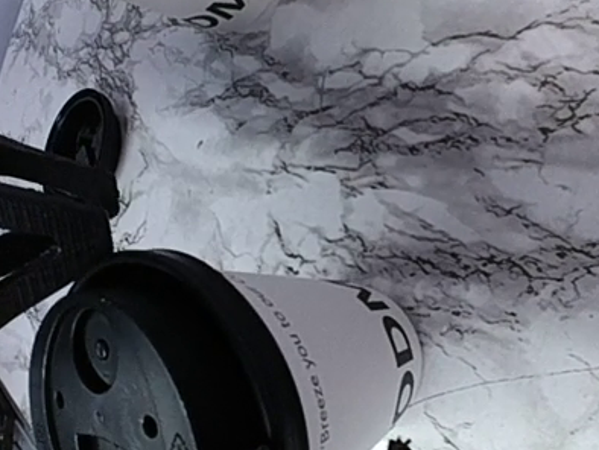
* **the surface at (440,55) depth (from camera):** 20.3 centimetres
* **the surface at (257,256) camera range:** 25.4 centimetres
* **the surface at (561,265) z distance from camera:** 16.5 centimetres
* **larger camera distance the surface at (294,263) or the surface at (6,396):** The surface at (6,396)
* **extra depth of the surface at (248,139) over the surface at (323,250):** 3.8 centimetres
